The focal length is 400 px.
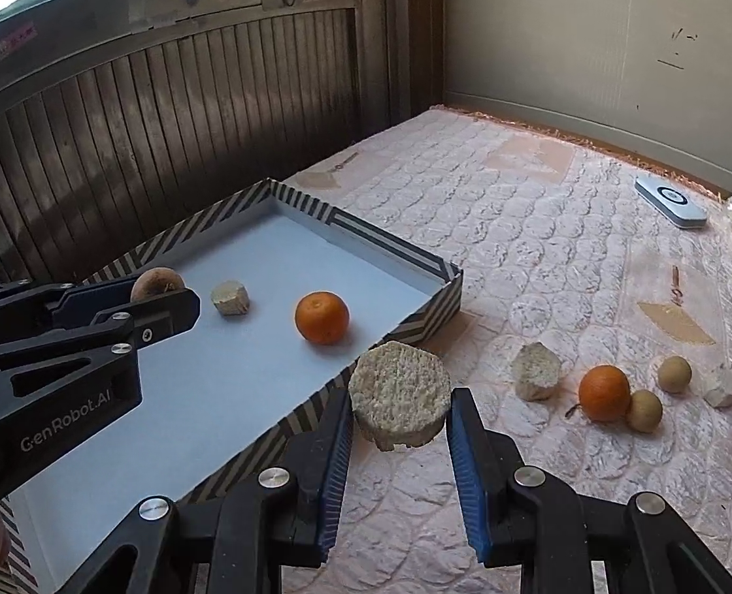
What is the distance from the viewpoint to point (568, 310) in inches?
10.48

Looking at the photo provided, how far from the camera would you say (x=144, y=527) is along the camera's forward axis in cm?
6.1

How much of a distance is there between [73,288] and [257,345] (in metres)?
0.14

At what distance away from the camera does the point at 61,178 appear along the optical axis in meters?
0.33

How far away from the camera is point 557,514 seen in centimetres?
6.2

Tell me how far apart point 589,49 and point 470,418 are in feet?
2.52

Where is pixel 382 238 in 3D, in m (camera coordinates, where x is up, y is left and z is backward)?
(0.043, -0.012, -0.293)

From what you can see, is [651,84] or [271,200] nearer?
[271,200]

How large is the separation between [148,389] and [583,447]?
272mm

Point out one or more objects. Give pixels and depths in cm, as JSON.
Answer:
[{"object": "rough pale disc", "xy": [400, 394], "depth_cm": 11.2}, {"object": "quilted bed", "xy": [520, 228], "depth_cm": 34.7}]

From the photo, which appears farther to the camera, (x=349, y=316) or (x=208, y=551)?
(x=349, y=316)

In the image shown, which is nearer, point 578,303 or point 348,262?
point 578,303

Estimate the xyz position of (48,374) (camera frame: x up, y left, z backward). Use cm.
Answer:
(-2.0, 8.6, -8.2)

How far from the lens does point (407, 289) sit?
0.959 ft

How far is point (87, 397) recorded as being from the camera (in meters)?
0.09

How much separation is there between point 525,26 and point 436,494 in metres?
0.80

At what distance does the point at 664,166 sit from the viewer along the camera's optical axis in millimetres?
475

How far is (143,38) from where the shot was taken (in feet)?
1.06
